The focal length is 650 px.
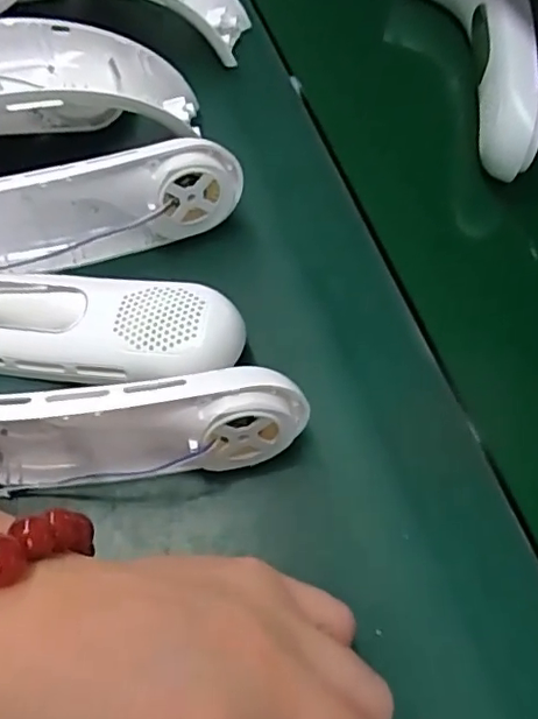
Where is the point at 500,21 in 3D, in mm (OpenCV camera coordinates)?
(135, -197, 383)

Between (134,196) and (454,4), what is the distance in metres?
0.269

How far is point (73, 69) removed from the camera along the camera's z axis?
0.334m

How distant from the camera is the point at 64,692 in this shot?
0.154 meters

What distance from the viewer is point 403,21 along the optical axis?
0.474 metres

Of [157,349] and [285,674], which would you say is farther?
[157,349]

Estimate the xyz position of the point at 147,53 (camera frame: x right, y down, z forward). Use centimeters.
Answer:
(-6.4, -16.2, 34.8)

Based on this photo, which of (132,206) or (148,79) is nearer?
(132,206)

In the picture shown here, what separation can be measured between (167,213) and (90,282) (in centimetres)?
5.0

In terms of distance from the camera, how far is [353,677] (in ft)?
0.596

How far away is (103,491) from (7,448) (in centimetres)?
4.4

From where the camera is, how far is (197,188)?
0.316m

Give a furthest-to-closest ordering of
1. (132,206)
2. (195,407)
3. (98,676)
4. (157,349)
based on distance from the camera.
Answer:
(132,206) → (157,349) → (195,407) → (98,676)

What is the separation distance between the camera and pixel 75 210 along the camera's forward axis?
1.026 feet

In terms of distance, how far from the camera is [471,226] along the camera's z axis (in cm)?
41.4

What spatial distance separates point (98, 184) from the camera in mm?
301

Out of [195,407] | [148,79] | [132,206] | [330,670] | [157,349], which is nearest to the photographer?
[330,670]

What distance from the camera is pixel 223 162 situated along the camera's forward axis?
316mm

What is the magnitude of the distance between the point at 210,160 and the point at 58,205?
0.244 feet

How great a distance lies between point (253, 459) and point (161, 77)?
0.711ft

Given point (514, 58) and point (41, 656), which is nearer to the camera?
point (41, 656)

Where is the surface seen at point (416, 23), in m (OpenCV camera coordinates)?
(0.106, -0.240, 0.471)
